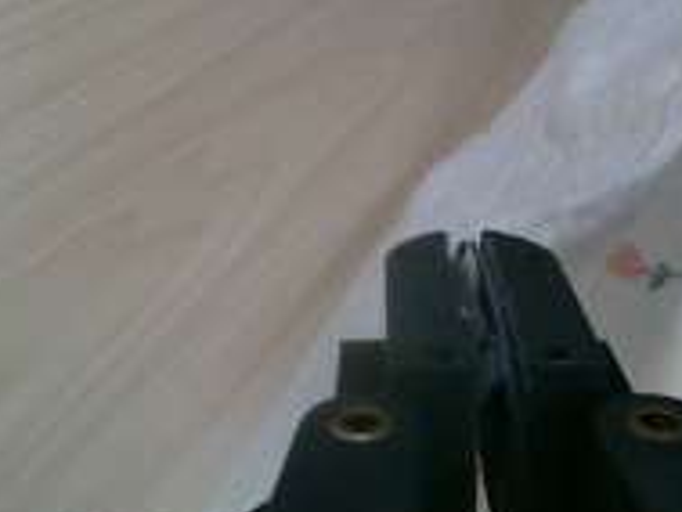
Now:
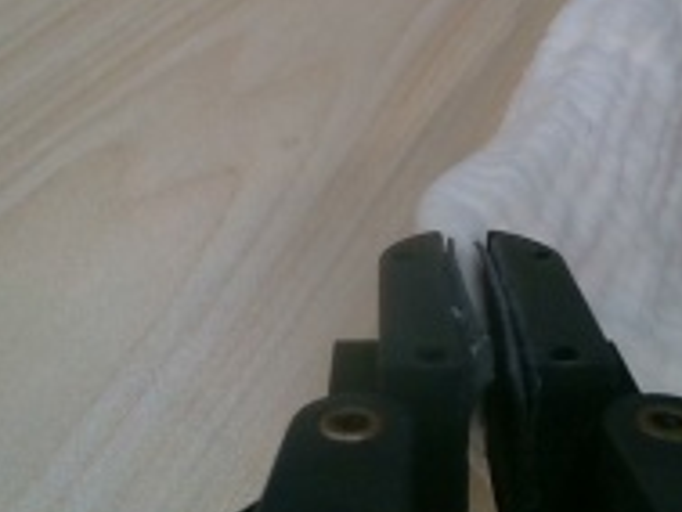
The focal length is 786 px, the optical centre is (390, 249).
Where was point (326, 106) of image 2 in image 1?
[263, 185]
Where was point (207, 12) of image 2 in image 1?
[187, 133]
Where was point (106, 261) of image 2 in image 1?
[112, 276]
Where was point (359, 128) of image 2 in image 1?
[284, 197]
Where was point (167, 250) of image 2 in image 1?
[151, 270]
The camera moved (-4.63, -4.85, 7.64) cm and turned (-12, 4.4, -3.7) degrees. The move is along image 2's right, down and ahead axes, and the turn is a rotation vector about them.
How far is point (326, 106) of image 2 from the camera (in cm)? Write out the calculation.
Same point in image 1: (263, 185)
Lens distortion: small
Corrected for the turn = (263, 185) rotated by (12, -4.4, 3.7) degrees = (203, 1)
Disparity in x = 203 − 326 = -123 px
Pixels from centre = 203 − 390 = -187 px
Depth = (focal length × move right − pixels from centre × move ahead) ÷ disparity = (786 × (-4.63) − (-187) × 7.64) ÷ (-123) = (-3639.18 − (-1428.68)) ÷ (-123) = -2210.5 ÷ (-123) = 18.0 cm
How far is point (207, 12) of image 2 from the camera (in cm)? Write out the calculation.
Same point in image 1: (187, 133)
Lens distortion: small
Corrected for the turn = (187, 133) rotated by (12, -4.4, 3.7) degrees = (121, -65)
Disparity in x = 121 − 207 = -86 px
Pixels from centre = 121 − 390 = -269 px
Depth = (focal length × move right − pixels from centre × move ahead) ÷ disparity = (786 × (-4.63) − (-269) × 7.64) ÷ (-86) = (-3639.18 − (-2055.16)) ÷ (-86) = -1584.02 ÷ (-86) = 18.4 cm
